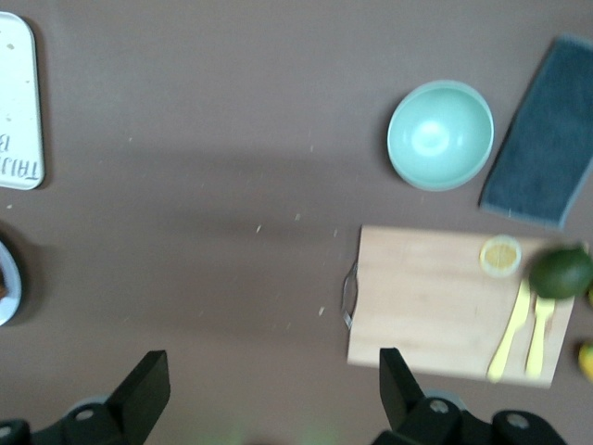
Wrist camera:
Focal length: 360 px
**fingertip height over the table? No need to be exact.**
16 inches

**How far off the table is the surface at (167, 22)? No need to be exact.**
0 inches

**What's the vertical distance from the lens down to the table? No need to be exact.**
21 inches

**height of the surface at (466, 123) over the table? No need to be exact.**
1 inch

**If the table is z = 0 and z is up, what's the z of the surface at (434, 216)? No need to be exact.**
0 inches

